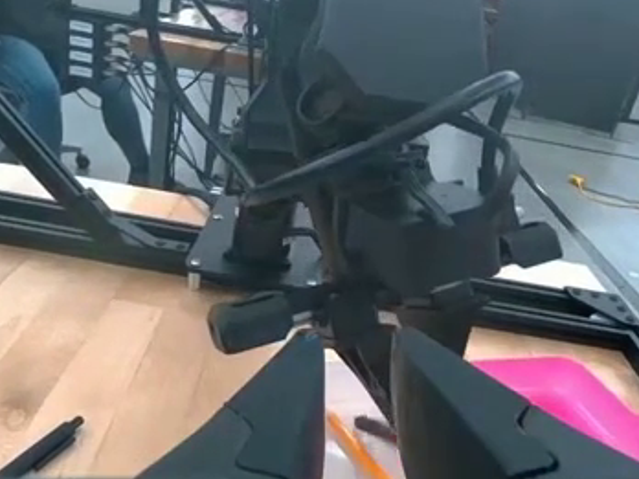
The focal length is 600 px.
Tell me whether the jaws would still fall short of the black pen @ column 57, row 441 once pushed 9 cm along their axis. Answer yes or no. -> yes
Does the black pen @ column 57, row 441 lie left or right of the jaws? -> left
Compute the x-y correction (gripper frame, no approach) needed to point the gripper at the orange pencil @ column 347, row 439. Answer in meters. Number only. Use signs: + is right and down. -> [0.017, 0.200]
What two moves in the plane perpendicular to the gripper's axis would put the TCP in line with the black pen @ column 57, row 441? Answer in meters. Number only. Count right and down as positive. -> [-0.161, 0.170]
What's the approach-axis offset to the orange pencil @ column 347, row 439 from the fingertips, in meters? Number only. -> 0.242
